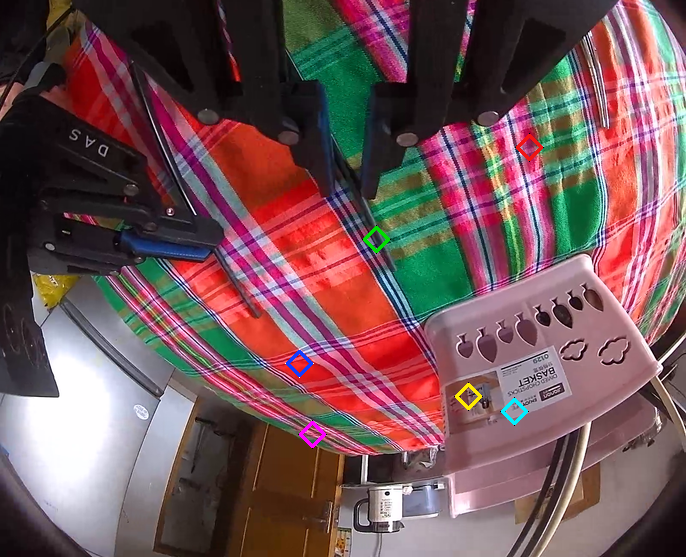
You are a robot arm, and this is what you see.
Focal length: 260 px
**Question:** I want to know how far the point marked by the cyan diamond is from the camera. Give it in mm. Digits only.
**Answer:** 98

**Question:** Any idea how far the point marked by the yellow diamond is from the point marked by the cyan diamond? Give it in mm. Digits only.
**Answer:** 29

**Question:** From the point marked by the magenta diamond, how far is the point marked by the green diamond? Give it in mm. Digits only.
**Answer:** 377

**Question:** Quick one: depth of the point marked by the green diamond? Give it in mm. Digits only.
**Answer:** 145

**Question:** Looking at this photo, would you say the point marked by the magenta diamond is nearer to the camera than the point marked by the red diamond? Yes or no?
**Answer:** No

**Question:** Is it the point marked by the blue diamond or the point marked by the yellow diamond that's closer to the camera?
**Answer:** point marked by the yellow diamond

